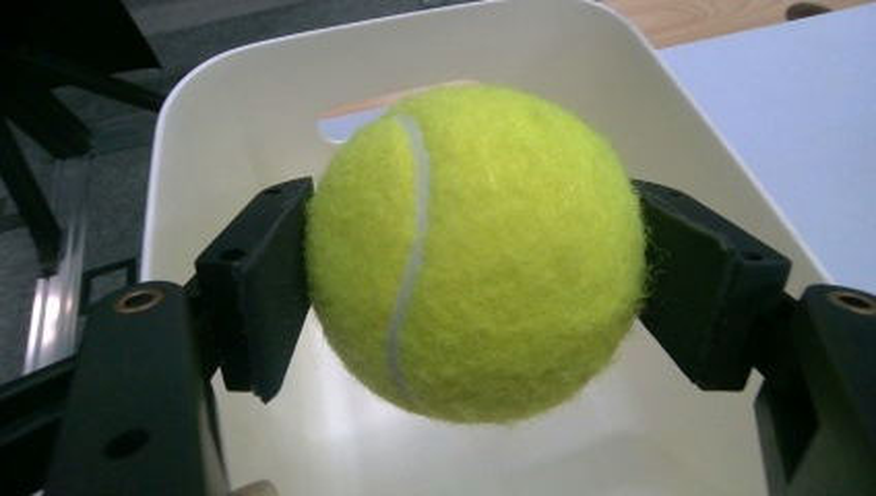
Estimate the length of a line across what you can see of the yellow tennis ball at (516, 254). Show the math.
Actual size ≈ 6.8 cm
Opposite edges: (306, 254), (643, 254)
Size in pixels = 643 - 306 = 337 px
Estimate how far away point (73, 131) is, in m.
1.172
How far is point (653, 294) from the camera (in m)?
0.099
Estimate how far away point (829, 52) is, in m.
0.376
